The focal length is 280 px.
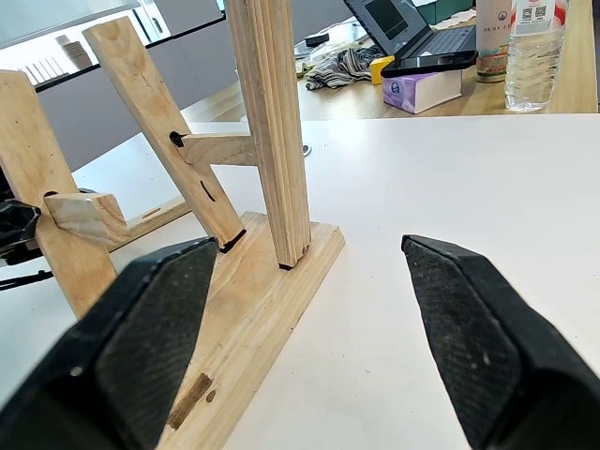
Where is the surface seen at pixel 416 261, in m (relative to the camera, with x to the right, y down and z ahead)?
(0.036, 0.008, 0.092)

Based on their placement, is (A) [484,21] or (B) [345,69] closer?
(A) [484,21]

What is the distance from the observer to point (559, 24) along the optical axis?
1.152 feet

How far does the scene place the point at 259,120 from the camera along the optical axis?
18.2 centimetres

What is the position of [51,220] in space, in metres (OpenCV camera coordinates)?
(-0.201, -0.011, 0.224)

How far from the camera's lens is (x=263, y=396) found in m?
0.209

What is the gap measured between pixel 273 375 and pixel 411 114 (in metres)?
0.510

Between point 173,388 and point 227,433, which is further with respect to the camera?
point 227,433

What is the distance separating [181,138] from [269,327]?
7.24 inches

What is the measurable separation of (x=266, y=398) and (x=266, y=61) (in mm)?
221

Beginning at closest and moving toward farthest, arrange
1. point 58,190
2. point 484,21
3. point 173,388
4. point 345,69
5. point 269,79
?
1. point 173,388
2. point 269,79
3. point 58,190
4. point 484,21
5. point 345,69

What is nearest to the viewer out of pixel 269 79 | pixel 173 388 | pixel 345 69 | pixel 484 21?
pixel 173 388

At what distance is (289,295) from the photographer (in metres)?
0.238

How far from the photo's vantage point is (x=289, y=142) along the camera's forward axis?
19.9 cm

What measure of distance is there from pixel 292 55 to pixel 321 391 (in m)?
0.219

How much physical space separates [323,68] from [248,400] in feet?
2.615

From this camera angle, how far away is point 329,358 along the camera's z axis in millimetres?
213

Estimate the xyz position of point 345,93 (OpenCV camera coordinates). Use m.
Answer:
(0.097, -0.344, 0.692)

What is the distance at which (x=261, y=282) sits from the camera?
25.7 cm

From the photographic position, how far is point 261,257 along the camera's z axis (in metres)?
0.284

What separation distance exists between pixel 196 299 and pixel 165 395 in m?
0.025

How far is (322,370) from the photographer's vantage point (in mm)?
208
